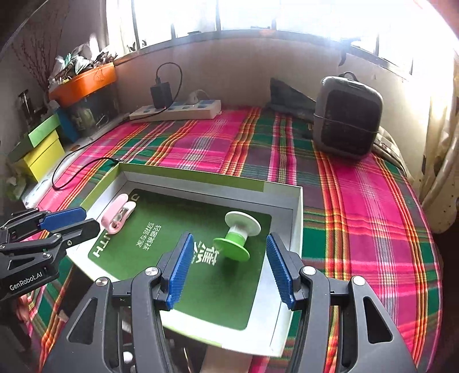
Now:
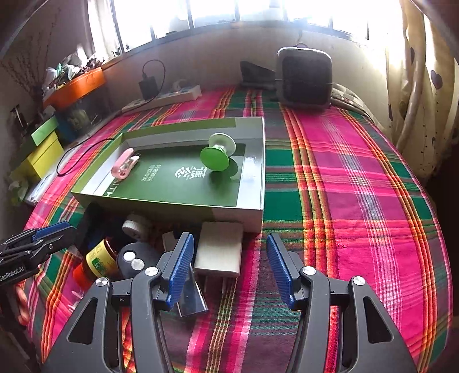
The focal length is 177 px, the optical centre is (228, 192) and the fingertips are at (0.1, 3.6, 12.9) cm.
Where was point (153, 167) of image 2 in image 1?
[152, 227]
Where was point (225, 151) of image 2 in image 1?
[246, 238]
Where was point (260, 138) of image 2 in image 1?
[290, 209]
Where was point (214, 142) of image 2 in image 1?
[233, 223]
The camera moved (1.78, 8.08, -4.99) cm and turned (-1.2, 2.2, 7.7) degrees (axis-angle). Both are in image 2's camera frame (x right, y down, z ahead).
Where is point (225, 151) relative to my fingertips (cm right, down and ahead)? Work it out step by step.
Same point in image 1: (246, 238)
Lens distortion: small
Without the rotation = (246, 238) rotated by (1.2, -2.2, -7.7) degrees = (245, 232)
Disparity in y = 232 - 151 = 81 px
Pixels from centre = 232 - 192 = 40 px
Depth = (focal length × move down - pixels from centre × move ahead) / disparity = (177 × 8.08 - 40 × (-4.99)) / 81 = (1430.16 - (-199.6)) / 81 = 1629.76 / 81 = 20.1 cm
Right of the camera = (x - centre x) × depth / focal length = (225 - 228) × 20.1 / 177 = -0.3 cm
Down from the camera = (y - centre y) × depth / focal length = (151 - 192) × 20.1 / 177 = -4.7 cm
Offset = (right, down, depth) - fingertips = (-0.3, -4.7, 20.1) - (0.1, 3.6, 12.9) = (-0.4, -8.3, 7.2) cm
Is that point where the fingertips would close? no
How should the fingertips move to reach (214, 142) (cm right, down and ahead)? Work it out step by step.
Same point in image 1: (233, 223)
Lens distortion: small
Without the rotation = (233, 223) rotated by (1.2, -2.2, -7.7) degrees = (230, 219)
Disparity in y = 219 - 142 = 77 px
Pixels from centre = 219 - 192 = 27 px
Depth = (focal length × move down - pixels from centre × move ahead) / disparity = (177 × 8.08 - 27 × (-4.99)) / 77 = (1430.16 - (-134.73)) / 77 = 1564.89 / 77 = 20.3 cm
Right of the camera ≈ -1.6 cm
Down from the camera ≈ -5.9 cm
Offset = (right, down, depth) - fingertips = (-1.6, -5.9, 20.3) - (0.1, 3.6, 12.9) = (-1.7, -9.5, 7.4) cm
Is that point where the fingertips would close? no
